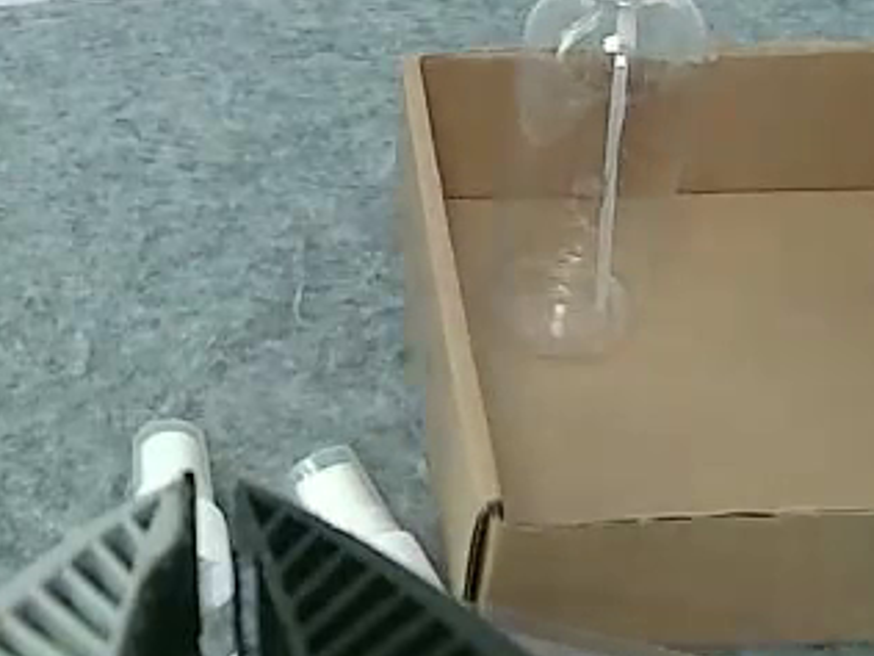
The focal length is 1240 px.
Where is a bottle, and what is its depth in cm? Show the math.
Position in the image: (618, 34)
Opposite edges: (525, 40), (692, 79)
Span in the image = sqrt((692 - 525)**2 + (79 - 40)**2) = 171 px
True span ~ 4.6 cm
Distance from the camera = focal length * true span / span in the image = 1240 * 4.6 / 171 = 33.4 cm
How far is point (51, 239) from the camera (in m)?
0.443
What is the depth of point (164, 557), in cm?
11.6
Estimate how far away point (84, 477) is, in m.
0.370
